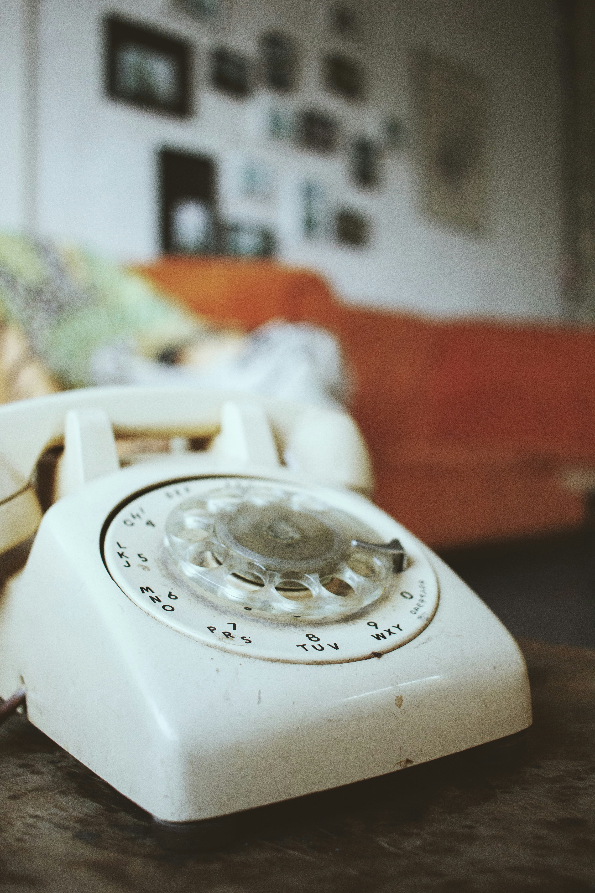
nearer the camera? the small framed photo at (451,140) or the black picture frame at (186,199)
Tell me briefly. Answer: Should be the black picture frame.
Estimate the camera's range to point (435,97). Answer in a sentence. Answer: That's 3.3m.
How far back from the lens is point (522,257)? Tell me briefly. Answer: 3.8m, roughly.
